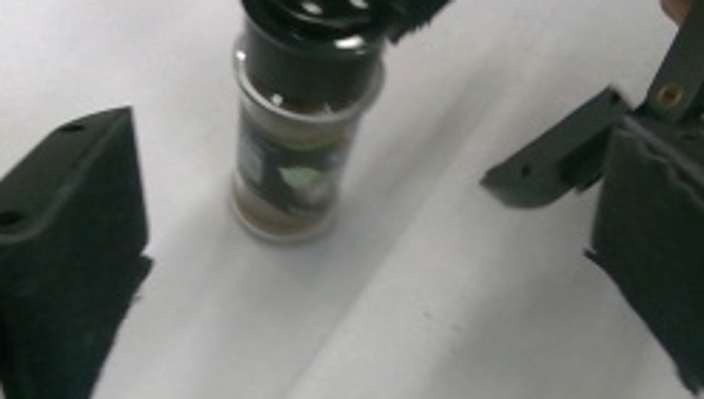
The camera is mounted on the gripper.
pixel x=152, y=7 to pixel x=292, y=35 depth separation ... 132 millimetres
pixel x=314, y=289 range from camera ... 222 millimetres
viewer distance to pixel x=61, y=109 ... 241 millimetres
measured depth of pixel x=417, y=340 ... 220 millimetres
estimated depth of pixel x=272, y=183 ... 196 millimetres
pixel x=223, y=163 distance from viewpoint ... 242 millimetres
